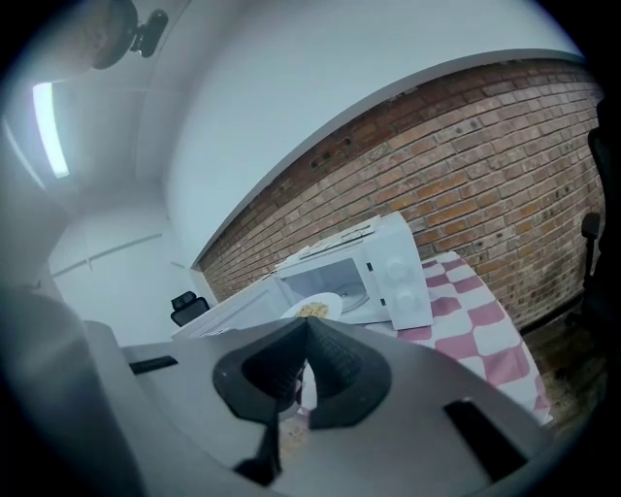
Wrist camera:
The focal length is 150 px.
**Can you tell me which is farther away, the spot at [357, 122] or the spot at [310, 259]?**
spot at [357, 122]

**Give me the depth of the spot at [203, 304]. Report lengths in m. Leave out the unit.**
1.64

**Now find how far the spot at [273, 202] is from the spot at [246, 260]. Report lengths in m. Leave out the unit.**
0.61

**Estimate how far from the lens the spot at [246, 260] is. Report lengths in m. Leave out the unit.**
1.21

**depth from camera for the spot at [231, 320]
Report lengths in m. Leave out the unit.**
0.36

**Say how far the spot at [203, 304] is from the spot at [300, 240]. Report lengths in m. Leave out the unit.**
1.79

